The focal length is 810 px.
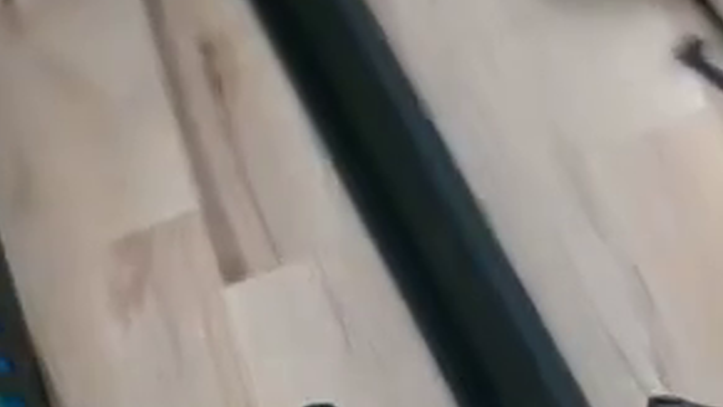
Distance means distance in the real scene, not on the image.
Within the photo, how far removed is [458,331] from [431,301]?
0.045 feet

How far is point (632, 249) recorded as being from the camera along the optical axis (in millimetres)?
260

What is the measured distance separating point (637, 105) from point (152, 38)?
0.592ft

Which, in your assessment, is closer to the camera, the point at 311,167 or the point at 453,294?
the point at 453,294

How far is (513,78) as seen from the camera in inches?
11.29

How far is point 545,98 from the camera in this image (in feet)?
0.926

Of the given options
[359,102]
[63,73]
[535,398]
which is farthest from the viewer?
[63,73]

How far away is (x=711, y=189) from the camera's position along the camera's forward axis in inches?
10.28

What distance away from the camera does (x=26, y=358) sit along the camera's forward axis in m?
0.280

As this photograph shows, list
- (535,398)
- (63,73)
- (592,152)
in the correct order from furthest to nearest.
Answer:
(63,73), (592,152), (535,398)

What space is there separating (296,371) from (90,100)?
132 millimetres

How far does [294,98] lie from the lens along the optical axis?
0.300 m

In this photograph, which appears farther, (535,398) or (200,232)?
(200,232)

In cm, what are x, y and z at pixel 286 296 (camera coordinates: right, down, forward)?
(-2.5, 3.2, 27.6)

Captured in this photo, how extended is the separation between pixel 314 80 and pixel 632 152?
0.379 feet

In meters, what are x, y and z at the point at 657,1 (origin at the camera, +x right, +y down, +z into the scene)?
(0.105, -0.071, 0.286)

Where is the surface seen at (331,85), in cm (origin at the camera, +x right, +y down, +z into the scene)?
(-1.0, -4.2, 29.8)

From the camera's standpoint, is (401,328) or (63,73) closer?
(401,328)

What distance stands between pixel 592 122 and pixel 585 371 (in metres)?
0.086

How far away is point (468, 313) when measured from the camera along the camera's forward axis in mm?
262

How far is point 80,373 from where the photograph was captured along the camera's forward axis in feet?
0.923

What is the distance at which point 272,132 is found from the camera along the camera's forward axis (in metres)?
0.297

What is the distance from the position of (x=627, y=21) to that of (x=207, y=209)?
16.3 cm
